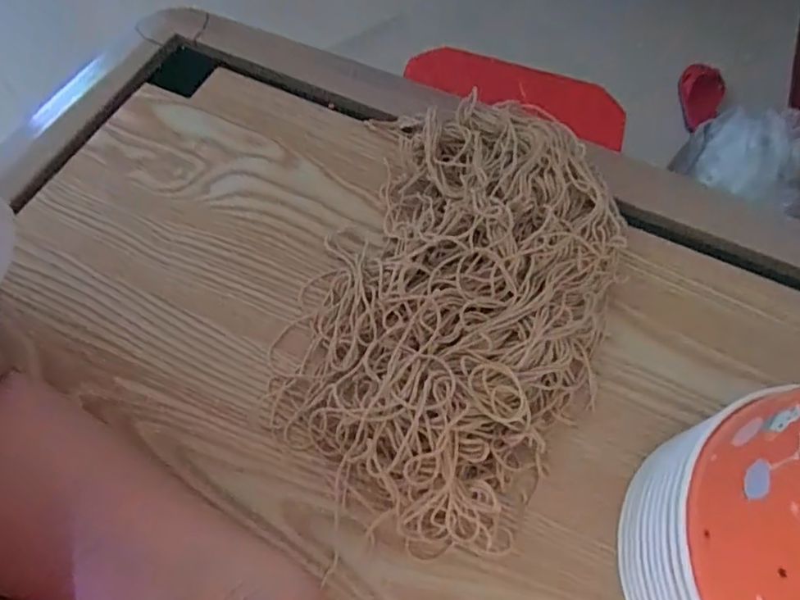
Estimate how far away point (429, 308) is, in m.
0.34
